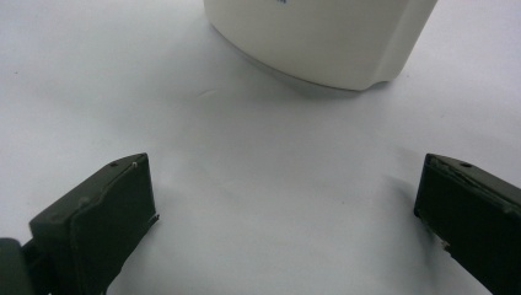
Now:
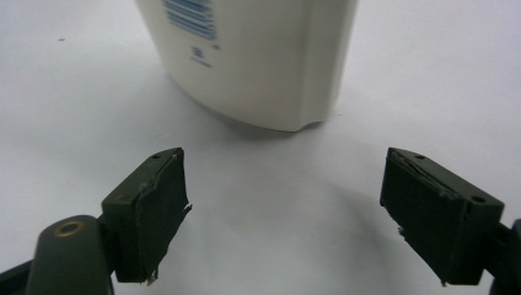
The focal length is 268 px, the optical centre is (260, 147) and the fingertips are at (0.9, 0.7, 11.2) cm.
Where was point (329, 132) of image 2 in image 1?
[398, 94]
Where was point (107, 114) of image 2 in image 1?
[142, 68]
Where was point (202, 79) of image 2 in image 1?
[265, 21]
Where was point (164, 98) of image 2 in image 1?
[206, 53]
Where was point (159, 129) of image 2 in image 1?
[202, 86]
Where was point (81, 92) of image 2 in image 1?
[111, 44]
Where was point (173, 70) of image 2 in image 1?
[224, 17]
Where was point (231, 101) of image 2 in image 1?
[294, 53]
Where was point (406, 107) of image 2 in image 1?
[478, 72]
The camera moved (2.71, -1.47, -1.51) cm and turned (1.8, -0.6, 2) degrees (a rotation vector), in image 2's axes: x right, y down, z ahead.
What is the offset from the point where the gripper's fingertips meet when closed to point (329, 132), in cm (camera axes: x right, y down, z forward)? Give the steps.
Same point in image 1: (398, 94)
Lens distortion: small
Without the rotation = (398, 94) rotated by (-1.8, 0.6, -2) degrees = (399, 98)
Parallax in x = 399 − 329 = 70 px
Pixels from centre = 399 − 260 = 139 px
Depth = (focal length × move right − pixels from centre × move ahead) ÷ parallax = (268 × 2.71 − 139 × (-1.51)) ÷ 70 = (726.28 − (-209.89)) ÷ 70 = 936.17 ÷ 70 = 13.4 cm
Right of the camera = (x − centre x) × depth ÷ focal length = (329 − 260) × 13.4 ÷ 268 = 3.5 cm
Down from the camera = (y − centre y) × depth ÷ focal length = (132 − 147) × 13.4 ÷ 268 = -0.8 cm
Offset = (right, down, depth) − fingertips = (3.5, -0.8, 13.4) − (0.9, 0.7, 11.2) = (2.6, -1.5, 2.2) cm
Is that point where the fingertips would close? no
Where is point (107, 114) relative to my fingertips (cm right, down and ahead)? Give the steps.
Same point in image 1: (142, 68)
Lens distortion: small
Without the rotation = (142, 68) rotated by (-1.8, 0.6, -2) degrees = (144, 81)
Parallax in x = 144 − 107 = 37 px
Pixels from centre = 144 − 260 = -116 px
Depth = (focal length × move right − pixels from centre × move ahead) ÷ parallax = (268 × 2.71 − (-116) × (-1.51)) ÷ 37 = (726.28 − 175.16) ÷ 37 = 551.12 ÷ 37 = 14.9 cm
Right of the camera = (x − centre x) × depth ÷ focal length = (107 − 260) × 14.9 ÷ 268 = -8.5 cm
Down from the camera = (y − centre y) × depth ÷ focal length = (114 − 147) × 14.9 ÷ 268 = -1.8 cm
Offset = (right, down, depth) − fingertips = (-8.5, -1.8, 14.9) − (0.9, 0.7, 11.2) = (-9.4, -2.5, 3.7) cm
Is that point where the fingertips would close? no
